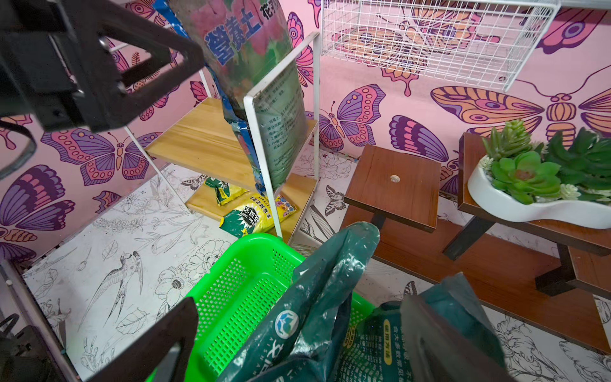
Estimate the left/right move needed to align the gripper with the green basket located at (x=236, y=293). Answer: 13.1 cm left.
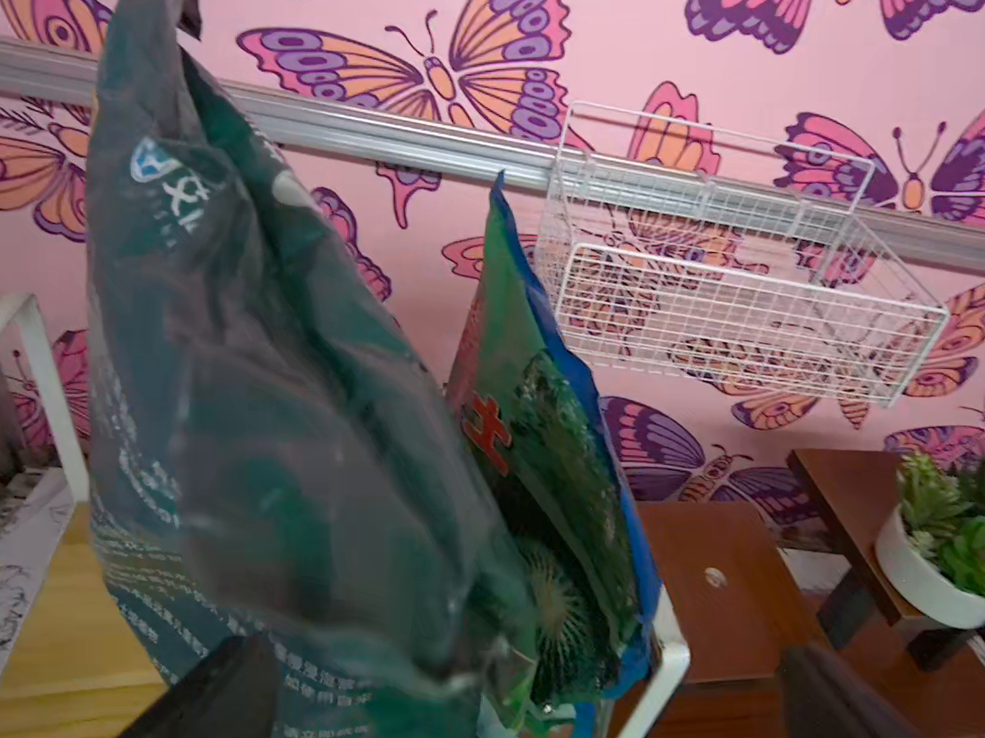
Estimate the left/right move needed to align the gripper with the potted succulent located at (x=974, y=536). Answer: 29.0 cm right.
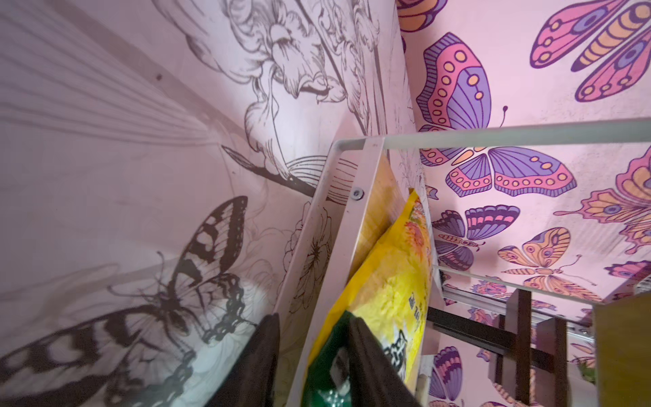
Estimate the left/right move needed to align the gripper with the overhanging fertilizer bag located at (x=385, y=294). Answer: 3.6 cm right.
